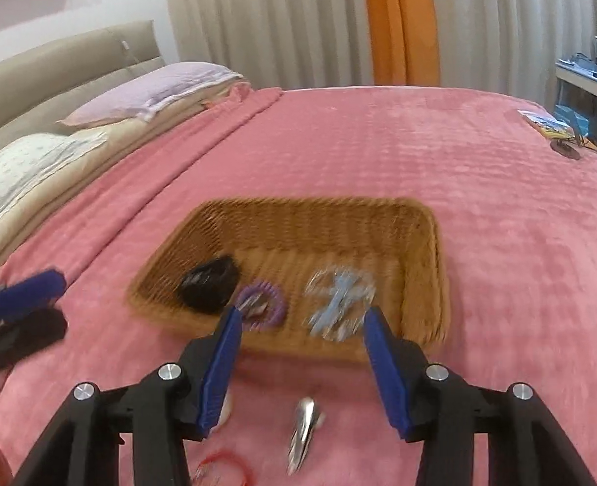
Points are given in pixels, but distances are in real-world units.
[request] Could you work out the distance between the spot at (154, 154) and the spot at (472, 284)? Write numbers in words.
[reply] Eighty-two centimetres.
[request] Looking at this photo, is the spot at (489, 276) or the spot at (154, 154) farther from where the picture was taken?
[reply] The spot at (154, 154).
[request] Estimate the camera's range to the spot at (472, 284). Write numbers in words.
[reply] Twenty-eight centimetres.
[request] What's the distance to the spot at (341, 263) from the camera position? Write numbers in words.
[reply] Thirty-three centimetres.
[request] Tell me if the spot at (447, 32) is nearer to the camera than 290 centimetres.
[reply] Yes.
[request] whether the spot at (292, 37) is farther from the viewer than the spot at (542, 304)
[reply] Yes.
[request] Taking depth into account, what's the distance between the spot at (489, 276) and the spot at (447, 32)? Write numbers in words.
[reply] One hundred eighty-two centimetres.
